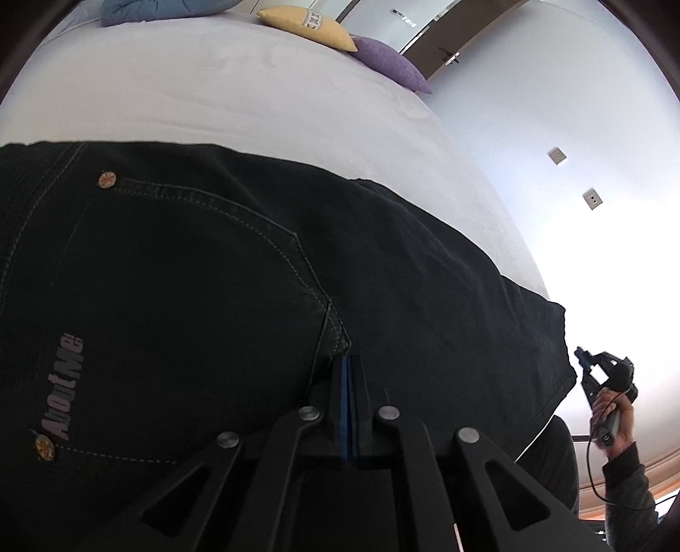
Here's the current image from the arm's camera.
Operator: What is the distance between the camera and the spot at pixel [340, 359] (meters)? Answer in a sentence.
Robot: Along the camera's viewing axis, the spot at pixel [340, 359] is 0.121 meters out.
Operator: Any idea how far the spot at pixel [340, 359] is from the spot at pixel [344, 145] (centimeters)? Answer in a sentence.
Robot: The real-world distance between the spot at pixel [340, 359] and the spot at pixel [344, 145] is approximately 22.6 centimeters.
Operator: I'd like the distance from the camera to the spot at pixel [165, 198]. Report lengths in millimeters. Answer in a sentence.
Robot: The distance from the camera to the spot at pixel [165, 198] is 100 millimeters.
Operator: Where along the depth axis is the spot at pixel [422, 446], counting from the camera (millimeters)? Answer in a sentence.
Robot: The range from the camera to the spot at pixel [422, 446] is 60 millimeters.
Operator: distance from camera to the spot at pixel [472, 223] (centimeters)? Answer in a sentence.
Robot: The spot at pixel [472, 223] has a depth from the camera of 36.1 centimeters.
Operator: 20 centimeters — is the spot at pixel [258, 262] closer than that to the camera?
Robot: yes
